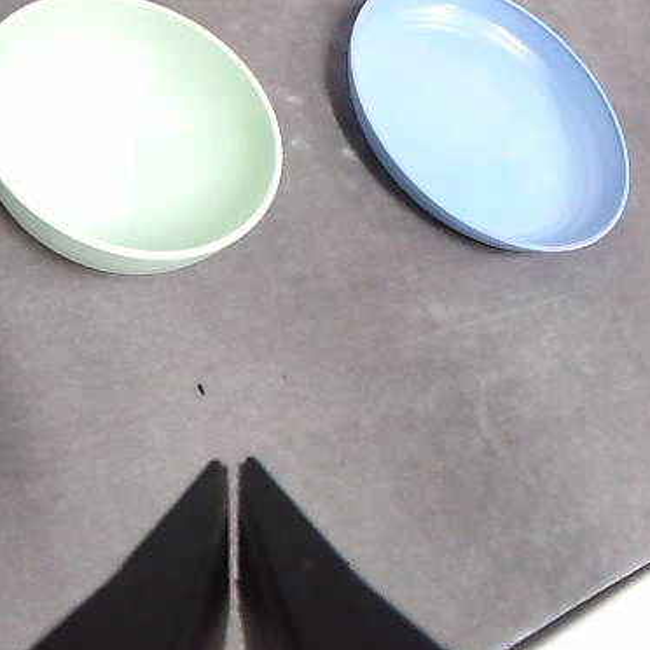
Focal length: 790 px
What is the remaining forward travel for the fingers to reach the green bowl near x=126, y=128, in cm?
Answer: Approx. 29.0 cm
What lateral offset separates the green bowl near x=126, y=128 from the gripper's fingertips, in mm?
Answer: 55 mm to the left
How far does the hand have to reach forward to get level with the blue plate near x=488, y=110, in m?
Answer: Approx. 0.417 m
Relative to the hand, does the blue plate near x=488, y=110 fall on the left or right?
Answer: Right
